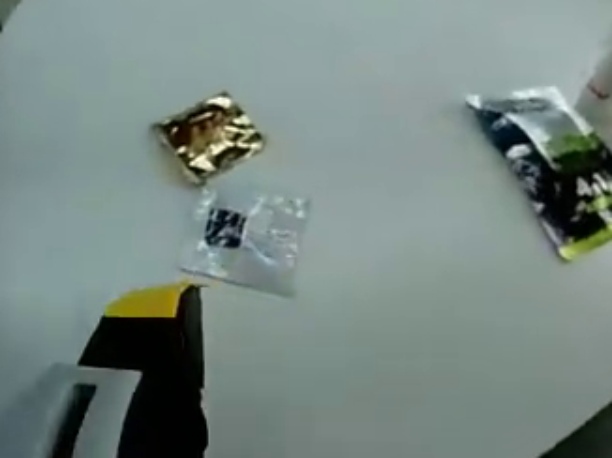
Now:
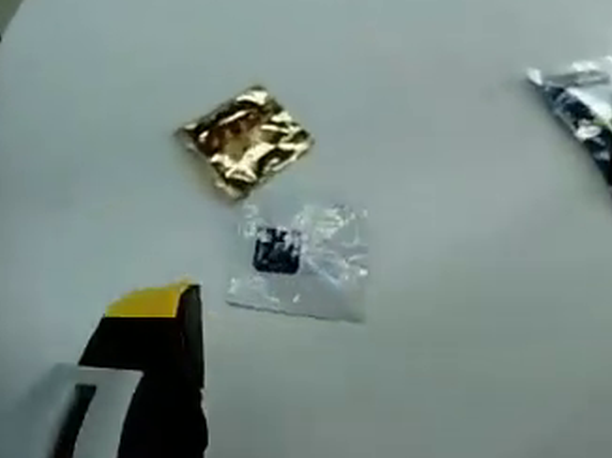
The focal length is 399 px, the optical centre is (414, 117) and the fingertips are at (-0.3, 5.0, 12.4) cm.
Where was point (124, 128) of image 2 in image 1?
[107, 121]
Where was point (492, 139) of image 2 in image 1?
[426, 154]
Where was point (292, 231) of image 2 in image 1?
[240, 213]
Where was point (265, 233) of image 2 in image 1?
[217, 214]
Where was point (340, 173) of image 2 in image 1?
[290, 172]
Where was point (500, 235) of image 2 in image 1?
[422, 237]
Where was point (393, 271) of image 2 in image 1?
[329, 260]
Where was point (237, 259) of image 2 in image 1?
[191, 234]
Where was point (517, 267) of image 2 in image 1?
[435, 266]
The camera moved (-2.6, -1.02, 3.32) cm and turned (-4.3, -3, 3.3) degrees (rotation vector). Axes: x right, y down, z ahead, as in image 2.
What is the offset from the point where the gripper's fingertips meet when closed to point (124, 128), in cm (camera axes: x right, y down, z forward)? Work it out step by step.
Same point in image 1: (107, 121)
Lens distortion: too large to triangulate
Depth: about 19.7 cm
Right of the camera: about -17.8 cm
Down from the camera: about 0.7 cm
From the fingertips = (right, down, depth) - fingertips = (-17.8, 0.7, 19.7) - (-0.3, 5.0, 12.4) = (-17.5, -4.3, 7.3) cm
Between the fingers? no
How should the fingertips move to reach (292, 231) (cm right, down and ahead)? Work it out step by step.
Same point in image 1: (240, 213)
Lens distortion: too large to triangulate
Depth: about 18.3 cm
Right of the camera: about -5.9 cm
Down from the camera: about 5.6 cm
From the fingertips = (right, down, depth) - fingertips = (-5.9, 5.6, 18.3) - (-0.3, 5.0, 12.4) = (-5.6, 0.6, 5.9) cm
Between the fingers? no
